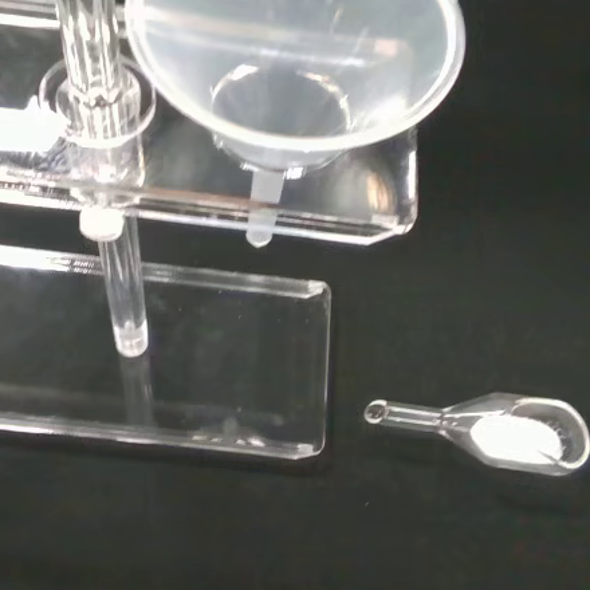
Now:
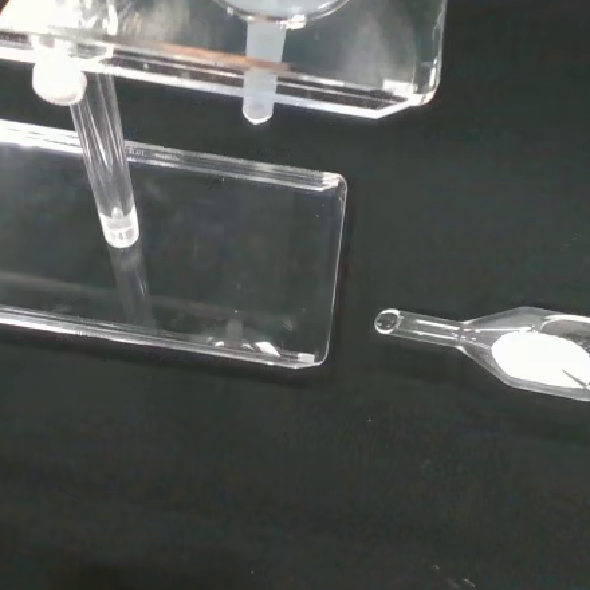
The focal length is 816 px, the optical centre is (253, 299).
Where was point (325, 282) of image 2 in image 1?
[316, 378]
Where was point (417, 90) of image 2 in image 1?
[400, 222]
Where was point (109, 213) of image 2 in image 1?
[122, 327]
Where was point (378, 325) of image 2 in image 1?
[368, 415]
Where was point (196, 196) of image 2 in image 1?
[196, 306]
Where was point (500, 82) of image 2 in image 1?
[457, 195]
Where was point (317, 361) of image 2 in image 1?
[315, 451]
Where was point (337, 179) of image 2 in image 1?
[321, 286]
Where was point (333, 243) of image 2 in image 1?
[321, 343]
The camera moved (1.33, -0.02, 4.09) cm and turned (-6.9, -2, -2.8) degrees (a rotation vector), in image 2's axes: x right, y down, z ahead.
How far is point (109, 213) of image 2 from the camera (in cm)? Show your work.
Match in image 1: (122, 327)
Lens distortion: small
Without the rotation = (122, 327) rotated by (6.9, 2, 2.8) degrees = (152, 223)
Parallax in x = 152 - 109 = 43 px
Pixels from centre = 152 - 253 = -101 px
Depth = (focal length × move right - pixels from centre × move ahead) / parallax = (816 × 1.33 - (-101) × 4.09) / 43 = (1085.28 - (-413.09)) / 43 = 1498.37 / 43 = 34.8 cm
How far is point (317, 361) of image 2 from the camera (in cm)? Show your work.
Match in image 1: (315, 451)
Lens distortion: small
Without the rotation = (315, 451) rotated by (6.9, 2, 2.8) degrees = (338, 355)
Parallax in x = 338 - 317 = 21 px
Pixels from centre = 338 - 253 = 85 px
Depth = (focal length × move right - pixels from centre × move ahead) / parallax = (816 × 1.33 - 85 × 4.09) / 21 = (1085.28 - 347.65) / 21 = 737.63 / 21 = 35.1 cm
